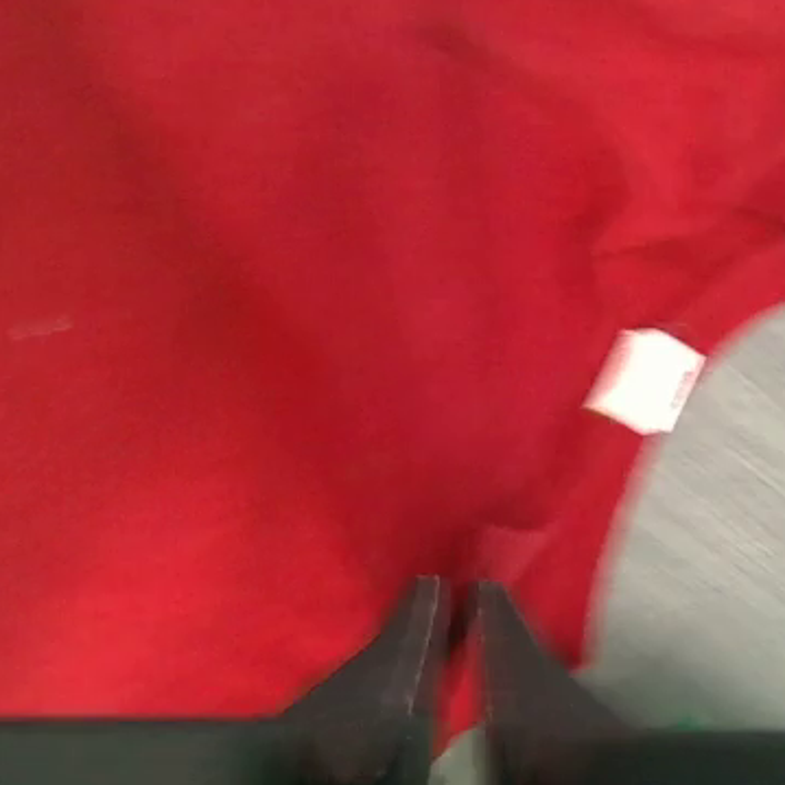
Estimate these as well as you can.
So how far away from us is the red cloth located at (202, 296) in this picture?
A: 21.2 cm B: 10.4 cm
A
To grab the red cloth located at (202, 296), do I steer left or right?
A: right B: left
B
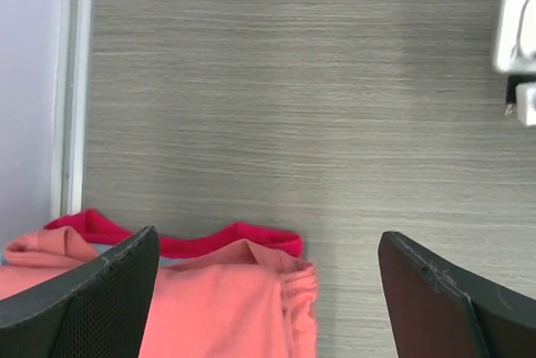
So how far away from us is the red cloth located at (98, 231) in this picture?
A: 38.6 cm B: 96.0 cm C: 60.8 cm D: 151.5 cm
A
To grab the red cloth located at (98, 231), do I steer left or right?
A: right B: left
B
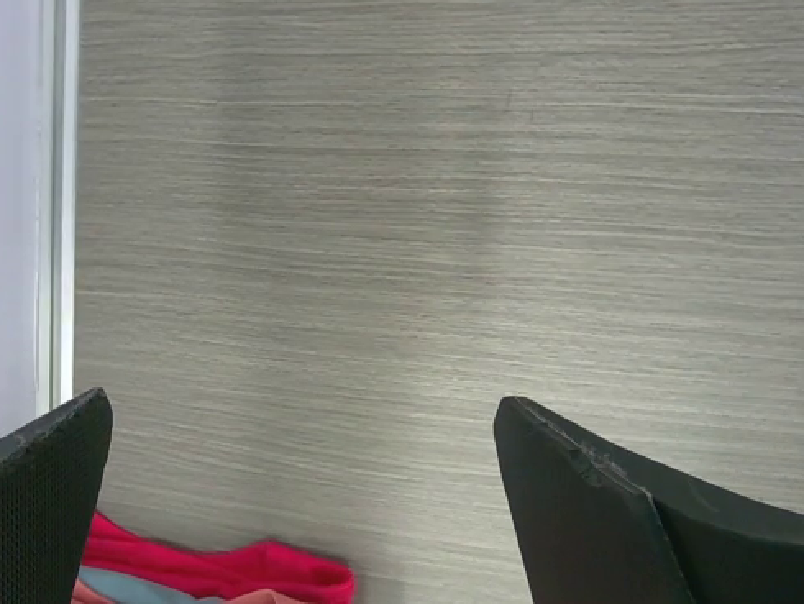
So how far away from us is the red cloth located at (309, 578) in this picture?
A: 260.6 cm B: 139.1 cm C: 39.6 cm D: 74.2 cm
C
